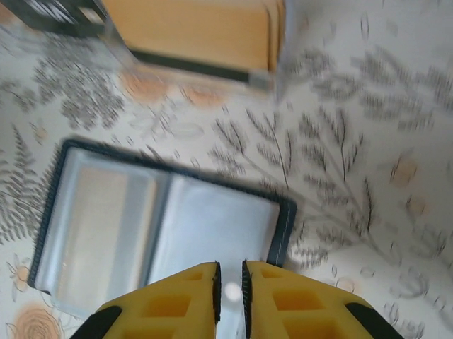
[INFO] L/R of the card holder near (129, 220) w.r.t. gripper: left
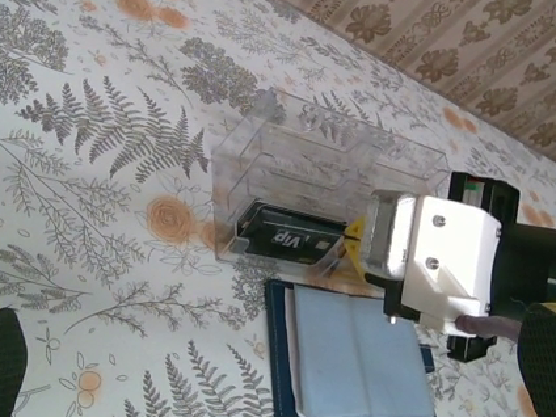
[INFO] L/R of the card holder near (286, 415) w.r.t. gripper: right
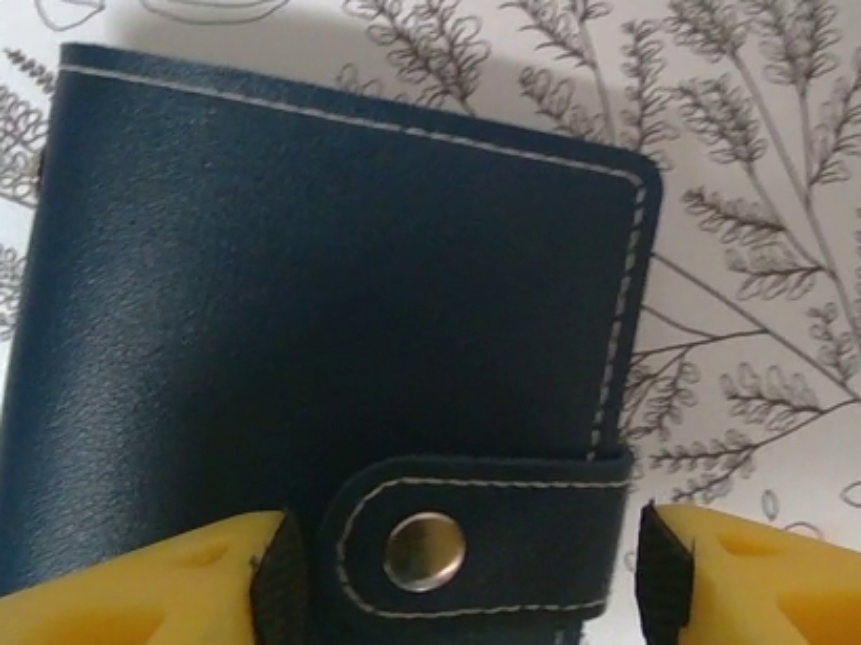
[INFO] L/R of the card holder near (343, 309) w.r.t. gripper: left
